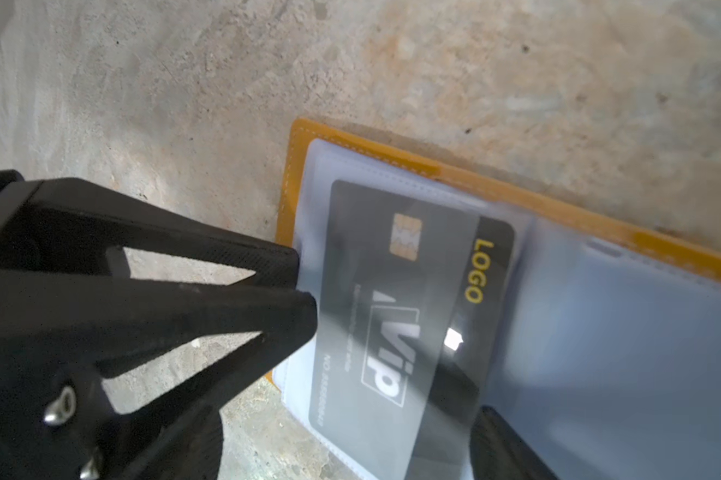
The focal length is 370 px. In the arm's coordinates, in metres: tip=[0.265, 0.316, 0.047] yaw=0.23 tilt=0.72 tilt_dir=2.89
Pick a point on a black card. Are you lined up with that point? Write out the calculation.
Black card: at (417, 259)
Spot straight below the gripper: (399, 370)
Gap right in the picture ≈ 0.005 m
Gap up in the picture ≈ 0.035 m
Picture right, in the arm's axes = (cos(yaw), sin(yaw)) = (cos(0.23), sin(0.23)) = (0.974, 0.228)
Picture up, in the arm's axes = (-sin(yaw), cos(yaw)) = (-0.228, 0.974)
Move = gap right × picture right + gap up × picture up = 0.005 × (0.974, 0.228) + 0.035 × (-0.228, 0.974) = (-0.003, 0.035) m
Goal = tip + move = (0.265, 0.316) + (-0.003, 0.035) = (0.262, 0.351) m
Length of the move = √((-0.003)² + 0.035²) = 0.035 m
Lined up (within 0.02 m)? 0.035 ≥ 0.02, so no
